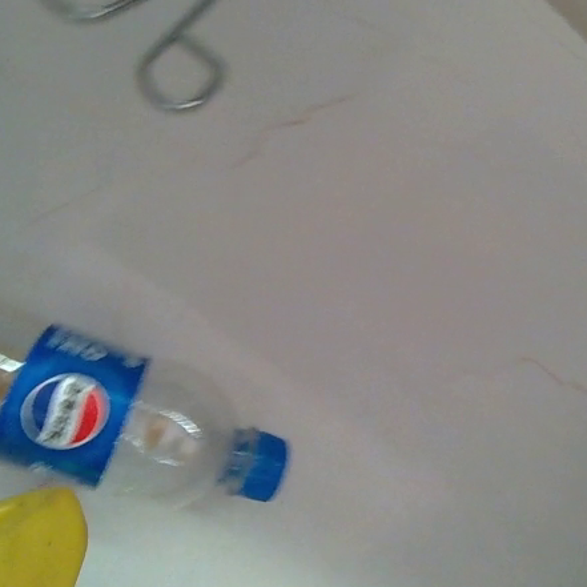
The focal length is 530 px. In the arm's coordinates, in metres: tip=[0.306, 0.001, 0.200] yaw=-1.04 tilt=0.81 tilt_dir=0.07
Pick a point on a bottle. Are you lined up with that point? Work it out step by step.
Bottle: at (76, 417)
Where the gripper would land if lowered vertically: (195, 480)
Gap right in the image ≈ -0.050 m
Gap up in the image ≈ 0.025 m
Image right, in the arm's axes = (cos(yaw), sin(yaw)) = (cos(-1.04), sin(-1.04)) = (0.506, -0.862)
Image up, in the arm's axes = (-sin(yaw), cos(yaw)) = (0.862, 0.506)
Move = gap right * image right + gap up * image up = -0.050 * (0.506, -0.862) + 0.025 * (0.862, 0.506) = (-0.004, 0.056) m
Target = tip + move = (0.306, 0.001) + (-0.004, 0.056) = (0.302, 0.057) m
Distance to move = sqrt((-0.004)^2 + 0.056^2) = 0.056 m
Lined up (within 0.02 m)? 0.056 >= 0.02, so no
